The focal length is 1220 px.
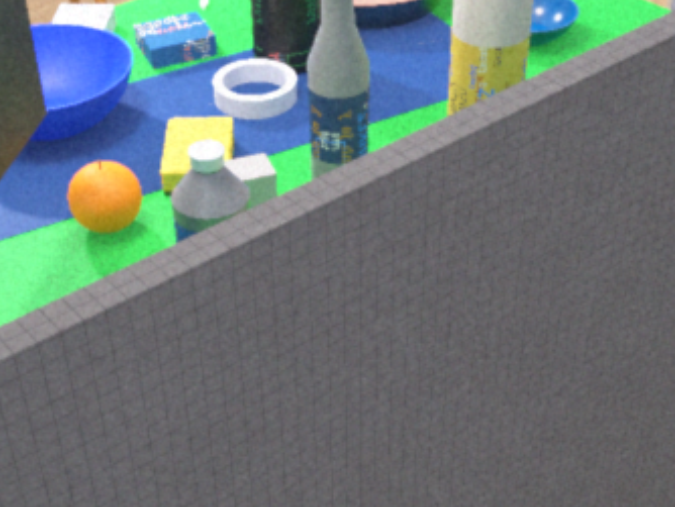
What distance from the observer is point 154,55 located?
1.454 meters

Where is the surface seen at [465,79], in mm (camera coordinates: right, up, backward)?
(126, 170, -1211)

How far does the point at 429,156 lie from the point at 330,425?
164 millimetres

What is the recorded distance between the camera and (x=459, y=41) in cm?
119.5

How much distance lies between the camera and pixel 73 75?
55.81 inches

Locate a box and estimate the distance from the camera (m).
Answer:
(174, 39), 1.467 m

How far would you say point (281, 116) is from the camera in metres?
1.373

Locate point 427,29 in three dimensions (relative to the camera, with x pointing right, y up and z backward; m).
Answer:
(0.111, 0.279, -1.534)

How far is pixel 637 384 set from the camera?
3.008ft

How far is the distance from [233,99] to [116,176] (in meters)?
0.234

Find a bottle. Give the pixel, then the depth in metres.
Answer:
[338,79], 1.166 metres

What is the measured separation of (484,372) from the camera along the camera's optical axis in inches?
30.00

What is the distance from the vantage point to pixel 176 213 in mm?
1051

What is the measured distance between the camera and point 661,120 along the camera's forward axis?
75.6cm
